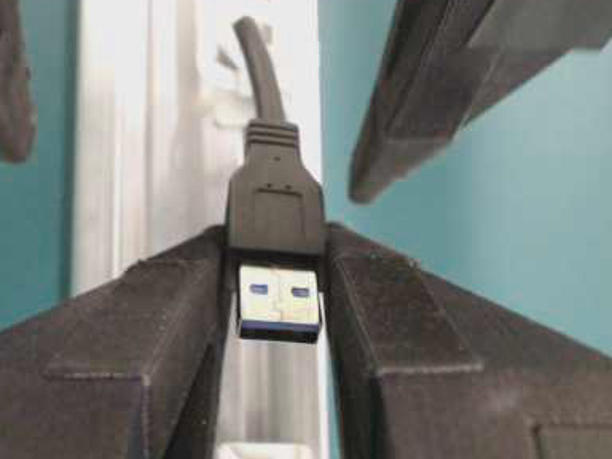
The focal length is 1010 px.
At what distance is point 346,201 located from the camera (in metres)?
0.272

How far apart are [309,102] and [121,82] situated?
0.048 metres

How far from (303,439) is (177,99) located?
89mm

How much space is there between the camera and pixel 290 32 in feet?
0.846

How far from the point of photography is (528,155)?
27.6cm

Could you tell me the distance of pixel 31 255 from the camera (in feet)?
0.883

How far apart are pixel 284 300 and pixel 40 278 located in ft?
0.427

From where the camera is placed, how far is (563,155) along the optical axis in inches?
10.87

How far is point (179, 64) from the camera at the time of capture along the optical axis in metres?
0.257

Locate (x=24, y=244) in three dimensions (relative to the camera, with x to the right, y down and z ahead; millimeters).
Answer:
(-75, 4, 270)

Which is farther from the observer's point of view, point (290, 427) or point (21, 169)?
point (21, 169)

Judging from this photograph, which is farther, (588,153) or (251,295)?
(588,153)

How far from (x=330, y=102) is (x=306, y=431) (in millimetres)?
92

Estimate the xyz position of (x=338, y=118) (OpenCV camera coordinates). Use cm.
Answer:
(0.9, -3.0, 27.8)

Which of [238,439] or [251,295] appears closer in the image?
[251,295]

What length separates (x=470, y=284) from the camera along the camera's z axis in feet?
0.879

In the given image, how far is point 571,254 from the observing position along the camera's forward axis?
270 millimetres
